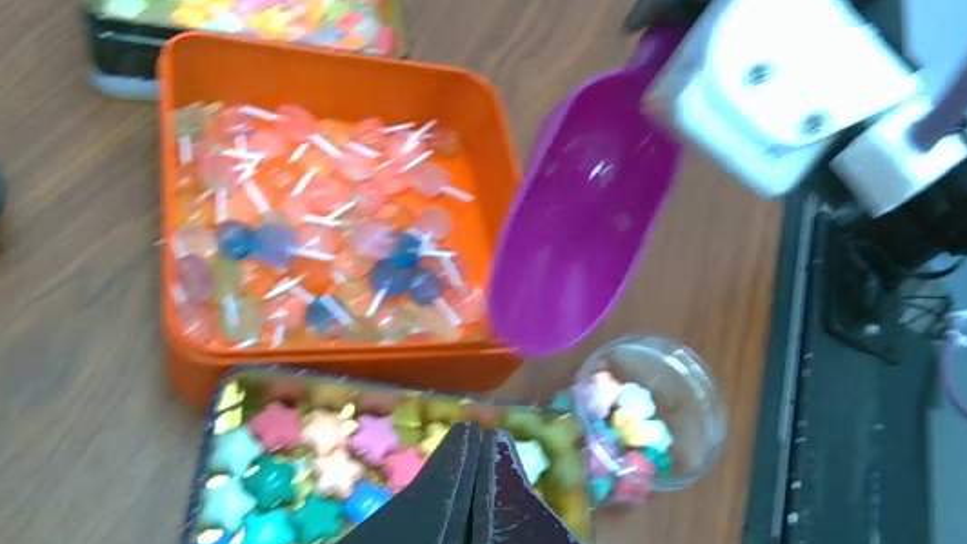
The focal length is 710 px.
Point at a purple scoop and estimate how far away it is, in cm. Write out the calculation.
Location: (600, 177)
Opposite edges: (528, 353), (658, 27)
Size in pixels = √((658 - 528)² + (353 - 27)²) = 351 px
True size ≈ 14.1 cm
Distance = focal length · true size / size in pixels = 710 · 14.1 / 351 = 28.5 cm
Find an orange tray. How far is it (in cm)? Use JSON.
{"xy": [204, 68], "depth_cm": 38.1}
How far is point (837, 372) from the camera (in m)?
0.520
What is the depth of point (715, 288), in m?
0.515
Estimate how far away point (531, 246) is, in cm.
28.3
